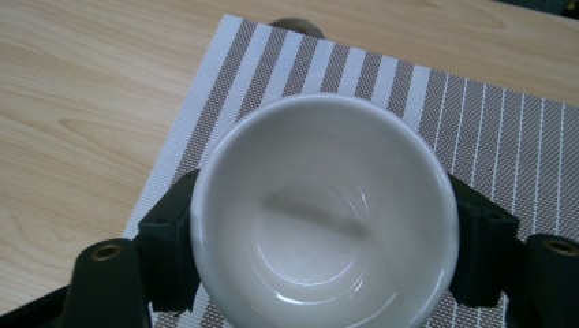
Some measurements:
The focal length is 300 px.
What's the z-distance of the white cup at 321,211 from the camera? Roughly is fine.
About 95 mm

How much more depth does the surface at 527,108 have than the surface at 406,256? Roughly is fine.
About 116 mm

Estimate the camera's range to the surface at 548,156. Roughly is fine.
About 187 mm

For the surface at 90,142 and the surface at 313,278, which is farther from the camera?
The surface at 90,142

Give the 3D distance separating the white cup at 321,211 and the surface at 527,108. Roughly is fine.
About 188 mm

